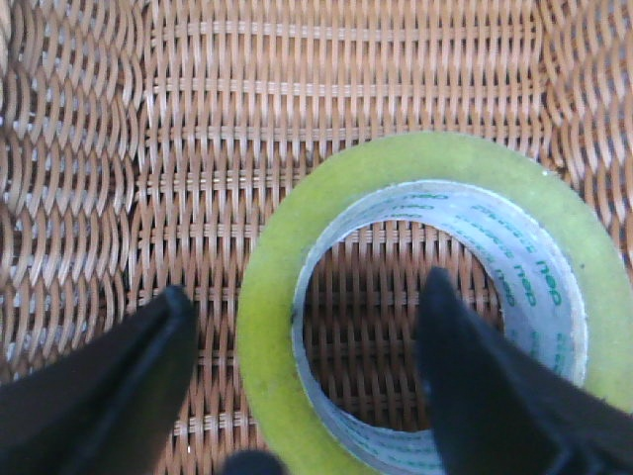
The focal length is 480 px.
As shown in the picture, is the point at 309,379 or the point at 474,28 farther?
the point at 474,28

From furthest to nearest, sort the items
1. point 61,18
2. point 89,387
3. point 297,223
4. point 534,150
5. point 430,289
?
point 534,150 → point 61,18 → point 297,223 → point 430,289 → point 89,387

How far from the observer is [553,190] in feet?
0.482

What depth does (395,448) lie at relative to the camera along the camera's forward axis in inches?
6.13

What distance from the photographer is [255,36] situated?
0.702ft

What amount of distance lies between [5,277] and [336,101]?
0.138 m

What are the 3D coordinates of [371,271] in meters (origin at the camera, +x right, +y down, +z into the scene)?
(0.022, 0.022, 0.194)

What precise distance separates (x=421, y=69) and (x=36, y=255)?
166mm

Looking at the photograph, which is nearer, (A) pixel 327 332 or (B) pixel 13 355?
(B) pixel 13 355

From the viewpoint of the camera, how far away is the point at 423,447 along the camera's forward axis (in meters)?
0.162

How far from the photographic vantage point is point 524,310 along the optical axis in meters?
0.170

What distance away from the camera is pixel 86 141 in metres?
0.174

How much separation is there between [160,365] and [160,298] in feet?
0.049

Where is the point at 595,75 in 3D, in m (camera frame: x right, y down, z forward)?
(0.110, -0.055, 0.192)

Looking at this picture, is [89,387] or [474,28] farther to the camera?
[474,28]

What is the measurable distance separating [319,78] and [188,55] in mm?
57

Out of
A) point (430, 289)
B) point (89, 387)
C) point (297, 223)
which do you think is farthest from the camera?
point (297, 223)

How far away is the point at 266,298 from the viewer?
135mm

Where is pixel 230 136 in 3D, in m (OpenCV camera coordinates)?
(-0.036, -0.033, 0.202)

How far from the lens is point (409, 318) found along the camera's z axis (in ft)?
0.626

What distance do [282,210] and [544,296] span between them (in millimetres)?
88

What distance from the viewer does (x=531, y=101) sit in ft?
0.697

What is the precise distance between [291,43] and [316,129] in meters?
0.042
